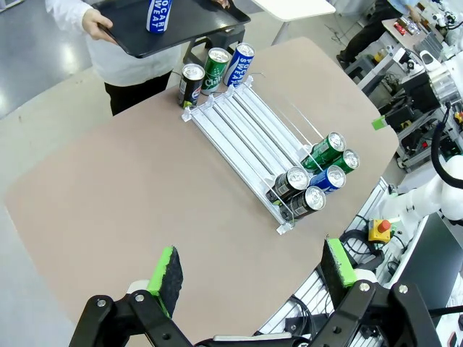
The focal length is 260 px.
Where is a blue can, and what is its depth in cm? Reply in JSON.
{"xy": [330, 180], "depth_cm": 52.7}
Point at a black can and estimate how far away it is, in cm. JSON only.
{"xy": [192, 71], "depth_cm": 56.5}
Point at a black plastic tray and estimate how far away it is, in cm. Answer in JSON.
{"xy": [193, 18], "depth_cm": 61.6}
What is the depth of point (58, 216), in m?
0.470
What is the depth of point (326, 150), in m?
0.580
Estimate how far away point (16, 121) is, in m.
1.315
